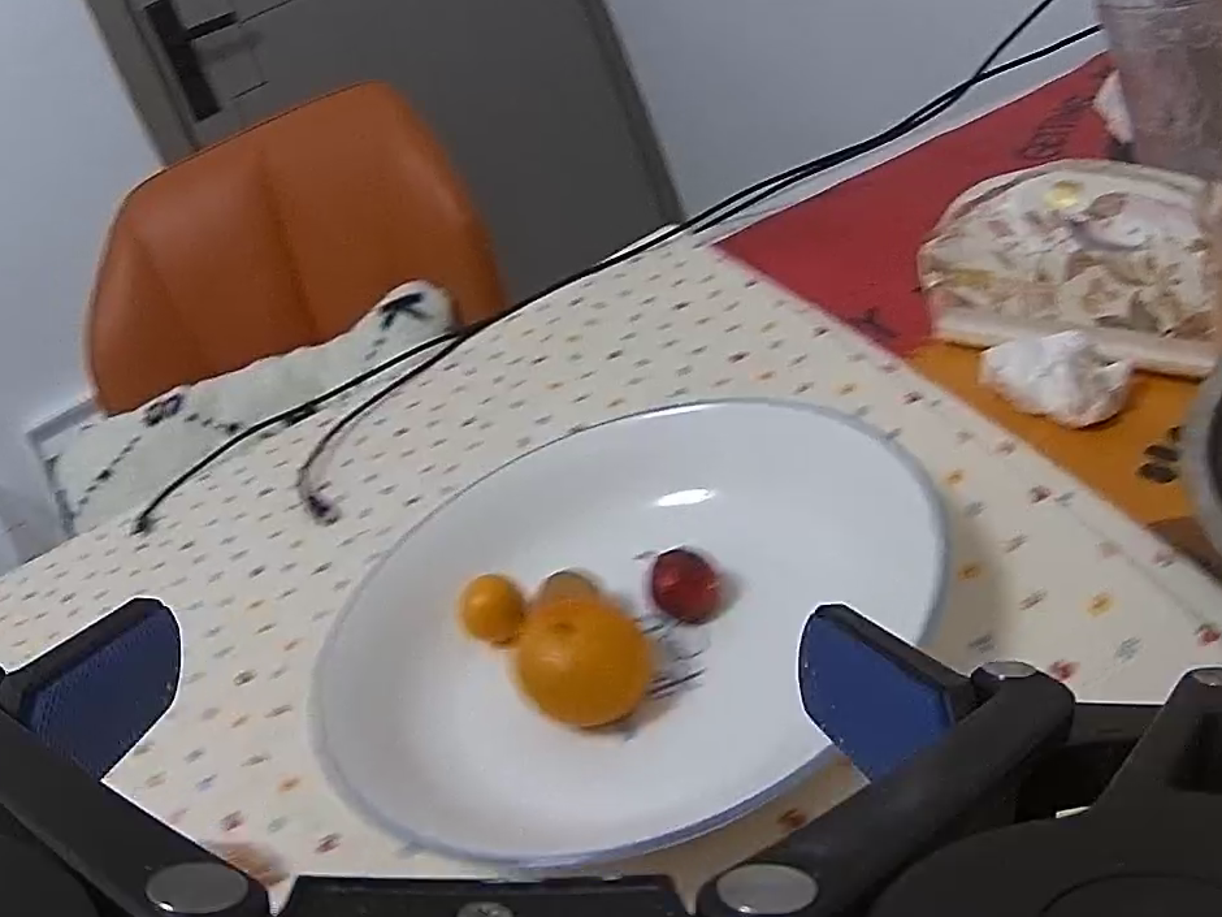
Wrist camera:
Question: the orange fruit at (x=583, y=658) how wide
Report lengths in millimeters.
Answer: 42 millimeters

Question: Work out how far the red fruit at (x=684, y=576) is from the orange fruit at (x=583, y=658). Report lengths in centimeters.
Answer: 5.0 centimeters

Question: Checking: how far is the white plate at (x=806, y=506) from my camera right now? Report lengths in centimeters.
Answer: 32.1 centimeters

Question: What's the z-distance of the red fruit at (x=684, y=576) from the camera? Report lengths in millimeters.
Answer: 309 millimeters

